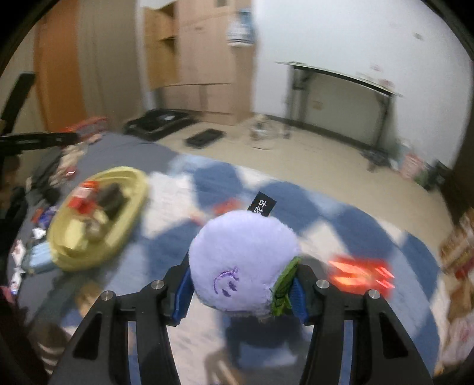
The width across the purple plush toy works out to 1.9 inches.
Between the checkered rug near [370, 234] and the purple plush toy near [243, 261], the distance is 10.8 inches.
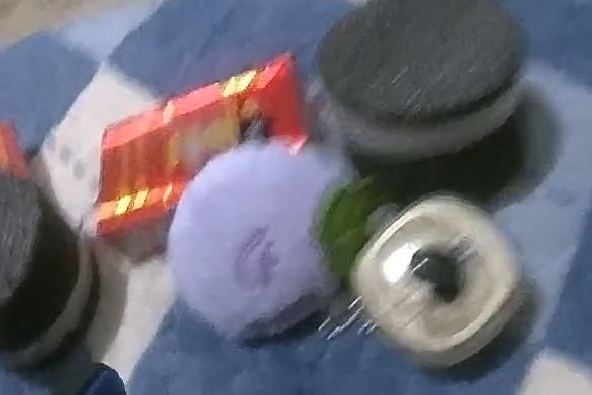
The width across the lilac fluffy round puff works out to 1.9 inches.
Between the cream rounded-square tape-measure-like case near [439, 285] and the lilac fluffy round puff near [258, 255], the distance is 2.2 inches.
